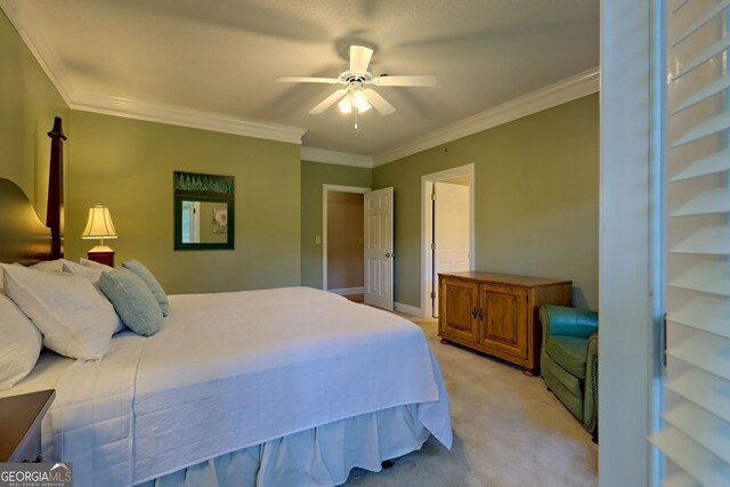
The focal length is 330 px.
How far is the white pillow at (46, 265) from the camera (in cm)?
186.6
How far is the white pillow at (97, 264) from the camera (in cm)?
233.4
